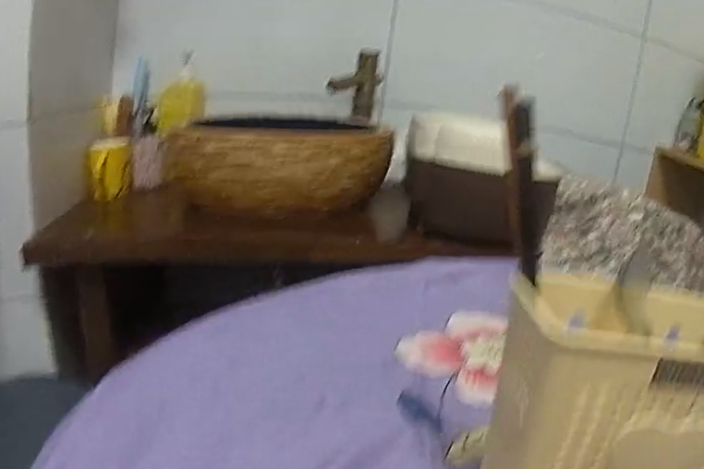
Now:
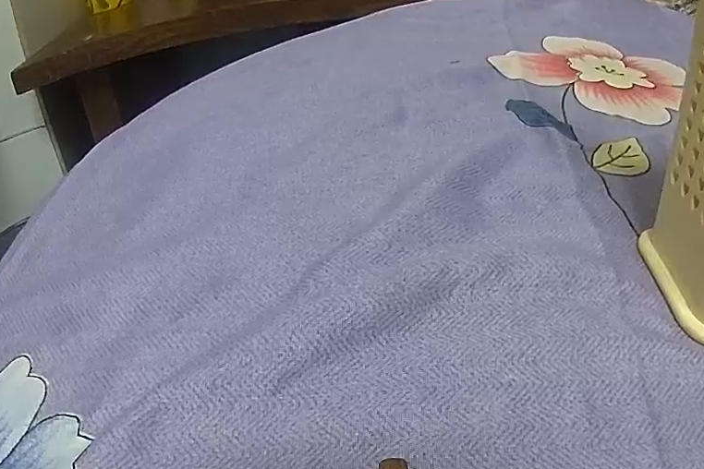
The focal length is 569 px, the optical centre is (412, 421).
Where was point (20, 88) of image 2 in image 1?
[27, 262]
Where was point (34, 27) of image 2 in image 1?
[44, 199]
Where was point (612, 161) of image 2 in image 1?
[462, 452]
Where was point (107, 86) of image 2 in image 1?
[100, 278]
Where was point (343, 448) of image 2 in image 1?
out of view
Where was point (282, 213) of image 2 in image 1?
out of view
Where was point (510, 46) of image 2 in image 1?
[420, 326]
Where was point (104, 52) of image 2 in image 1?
[103, 252]
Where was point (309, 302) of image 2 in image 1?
out of view
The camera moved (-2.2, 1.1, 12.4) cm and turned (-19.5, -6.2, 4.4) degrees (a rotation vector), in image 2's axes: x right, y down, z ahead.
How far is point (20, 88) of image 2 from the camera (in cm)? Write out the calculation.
Same point in image 1: (27, 262)
Lens distortion: too large to triangulate
Depth by eye ≈ 50.3 cm
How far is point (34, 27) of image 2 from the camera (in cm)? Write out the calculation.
Same point in image 1: (44, 199)
Lens distortion: too large to triangulate
Depth by eye ≈ 51.4 cm
